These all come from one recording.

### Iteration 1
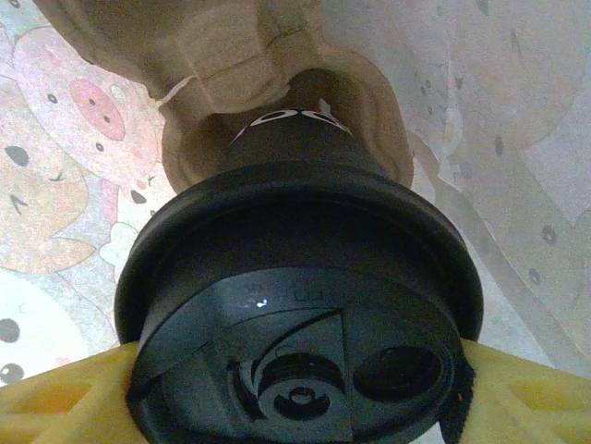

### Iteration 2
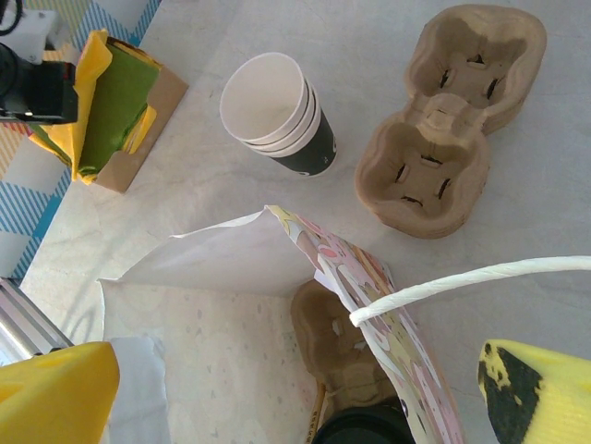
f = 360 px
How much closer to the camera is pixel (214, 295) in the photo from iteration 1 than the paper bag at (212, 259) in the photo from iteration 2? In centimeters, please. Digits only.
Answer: 15.5
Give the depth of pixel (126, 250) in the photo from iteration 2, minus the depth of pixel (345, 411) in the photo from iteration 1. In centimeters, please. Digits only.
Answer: 48.6
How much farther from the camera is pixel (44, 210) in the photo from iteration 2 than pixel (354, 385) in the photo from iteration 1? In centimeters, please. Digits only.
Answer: 61.8
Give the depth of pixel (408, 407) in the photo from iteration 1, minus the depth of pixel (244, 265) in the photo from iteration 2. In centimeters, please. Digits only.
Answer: -16.6
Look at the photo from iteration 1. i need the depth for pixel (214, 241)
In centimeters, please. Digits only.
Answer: 6.9
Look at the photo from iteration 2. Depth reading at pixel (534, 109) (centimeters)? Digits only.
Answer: 36.7
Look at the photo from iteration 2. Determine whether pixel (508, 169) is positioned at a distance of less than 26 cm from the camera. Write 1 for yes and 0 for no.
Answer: 0
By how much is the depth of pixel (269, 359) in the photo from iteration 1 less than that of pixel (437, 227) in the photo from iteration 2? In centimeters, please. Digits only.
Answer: 23.7
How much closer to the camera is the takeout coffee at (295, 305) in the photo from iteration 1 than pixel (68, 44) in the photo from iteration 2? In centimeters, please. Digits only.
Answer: 55.9
